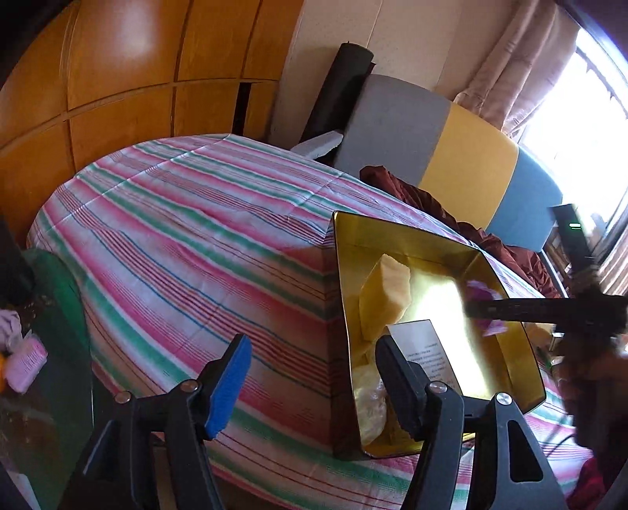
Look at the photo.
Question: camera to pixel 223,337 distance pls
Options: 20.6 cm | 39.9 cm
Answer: 20.6 cm

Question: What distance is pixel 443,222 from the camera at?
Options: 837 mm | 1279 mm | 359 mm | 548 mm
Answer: 548 mm

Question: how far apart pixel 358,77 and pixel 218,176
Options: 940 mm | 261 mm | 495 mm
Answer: 940 mm

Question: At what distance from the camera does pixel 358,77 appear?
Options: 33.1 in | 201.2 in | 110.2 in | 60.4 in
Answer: 33.1 in

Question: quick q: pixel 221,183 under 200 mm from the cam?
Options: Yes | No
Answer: No

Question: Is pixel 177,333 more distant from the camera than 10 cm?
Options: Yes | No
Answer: Yes

